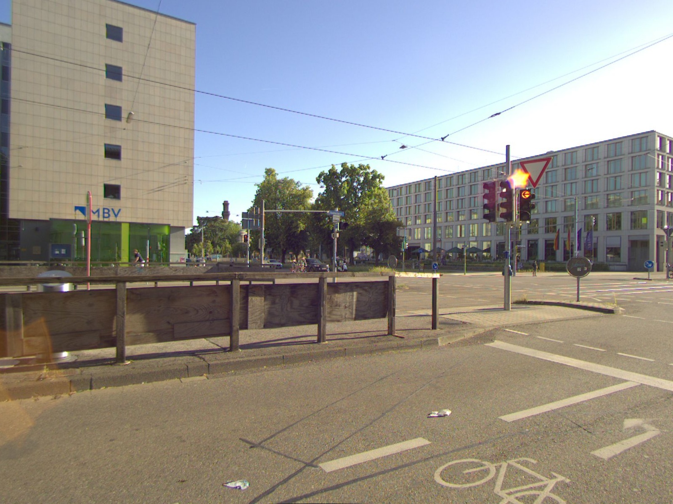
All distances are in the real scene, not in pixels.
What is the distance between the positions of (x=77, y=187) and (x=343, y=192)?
131 ft

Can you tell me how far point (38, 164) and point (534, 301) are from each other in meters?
36.4

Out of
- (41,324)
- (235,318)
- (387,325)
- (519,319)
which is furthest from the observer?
(519,319)

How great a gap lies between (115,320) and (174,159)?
119 feet

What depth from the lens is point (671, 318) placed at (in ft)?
34.7

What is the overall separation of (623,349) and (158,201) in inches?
1459

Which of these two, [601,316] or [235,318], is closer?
[235,318]

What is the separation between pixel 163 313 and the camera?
524 cm

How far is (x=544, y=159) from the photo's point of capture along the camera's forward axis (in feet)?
35.8

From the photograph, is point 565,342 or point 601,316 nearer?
point 565,342

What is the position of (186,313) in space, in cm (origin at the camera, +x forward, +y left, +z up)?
(536, 197, -77)

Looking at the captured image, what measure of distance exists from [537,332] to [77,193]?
3647cm

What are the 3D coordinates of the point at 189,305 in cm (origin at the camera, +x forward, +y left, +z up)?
(541, 195, -69)

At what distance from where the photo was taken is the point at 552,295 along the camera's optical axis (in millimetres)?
15867

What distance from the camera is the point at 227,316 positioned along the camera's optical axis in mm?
5649

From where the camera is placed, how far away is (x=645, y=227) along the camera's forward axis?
72.5m

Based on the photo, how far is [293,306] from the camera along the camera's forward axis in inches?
248

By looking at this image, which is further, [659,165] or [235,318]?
[659,165]

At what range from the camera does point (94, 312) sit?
4.78m

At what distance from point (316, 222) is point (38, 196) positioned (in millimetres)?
43533

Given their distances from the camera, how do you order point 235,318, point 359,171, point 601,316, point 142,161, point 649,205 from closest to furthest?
point 235,318, point 601,316, point 142,161, point 359,171, point 649,205

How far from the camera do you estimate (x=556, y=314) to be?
10.6 meters

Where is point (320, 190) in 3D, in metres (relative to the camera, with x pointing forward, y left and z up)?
(71.90, 2.88, 10.19)
